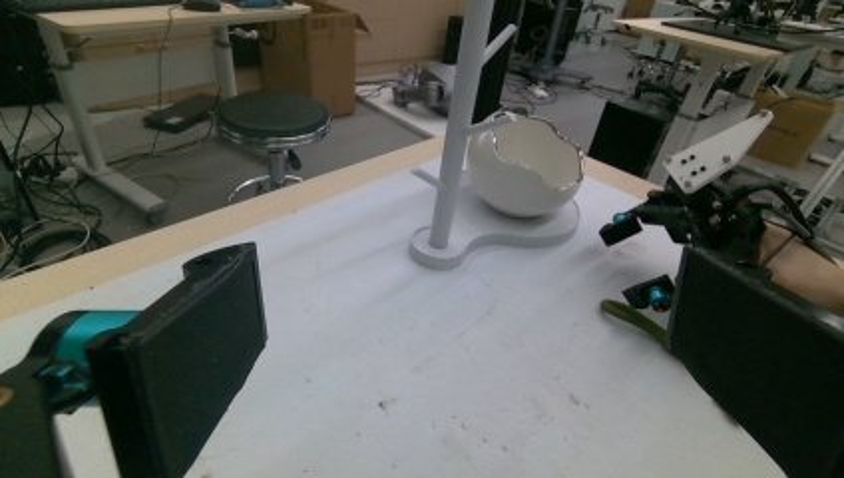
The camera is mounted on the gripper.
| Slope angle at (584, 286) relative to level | 0 degrees |
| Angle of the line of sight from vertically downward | 55 degrees |
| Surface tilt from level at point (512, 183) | 87 degrees |
